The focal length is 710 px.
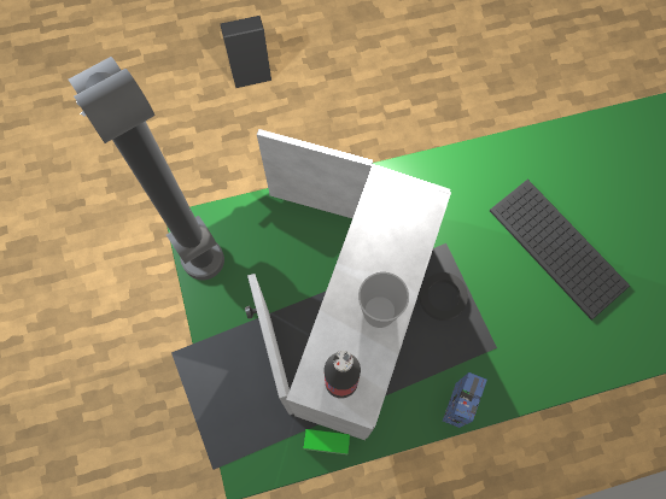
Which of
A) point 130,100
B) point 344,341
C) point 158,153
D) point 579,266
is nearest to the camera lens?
point 130,100

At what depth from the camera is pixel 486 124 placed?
2841 mm

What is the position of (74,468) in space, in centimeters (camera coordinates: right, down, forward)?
(-87.4, 74.2, 242.1)

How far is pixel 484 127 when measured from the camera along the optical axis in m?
2.837

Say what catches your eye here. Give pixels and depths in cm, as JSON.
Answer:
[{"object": "box", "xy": [465, 400], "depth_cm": 141.8}, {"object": "cup", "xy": [383, 298], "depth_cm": 132.7}, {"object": "bottle", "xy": [342, 374], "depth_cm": 109.5}, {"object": "block", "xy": [326, 441], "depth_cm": 150.2}]

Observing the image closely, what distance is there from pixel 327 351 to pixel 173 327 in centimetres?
139.9

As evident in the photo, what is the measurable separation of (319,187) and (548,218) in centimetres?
57.1

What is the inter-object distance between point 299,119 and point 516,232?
54.00 inches

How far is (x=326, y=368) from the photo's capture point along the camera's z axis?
44.91 inches

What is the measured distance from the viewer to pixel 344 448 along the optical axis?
1.497 metres

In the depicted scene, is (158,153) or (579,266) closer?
(158,153)

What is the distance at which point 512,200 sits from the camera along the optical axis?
1.720m

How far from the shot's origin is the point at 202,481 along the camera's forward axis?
94.66 inches

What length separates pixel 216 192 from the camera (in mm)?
2745

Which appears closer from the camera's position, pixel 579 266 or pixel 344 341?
pixel 344 341

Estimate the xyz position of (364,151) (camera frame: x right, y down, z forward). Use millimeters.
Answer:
(128, -389, 2802)

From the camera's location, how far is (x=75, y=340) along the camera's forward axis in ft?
8.403

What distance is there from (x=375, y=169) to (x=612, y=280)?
26.45 inches
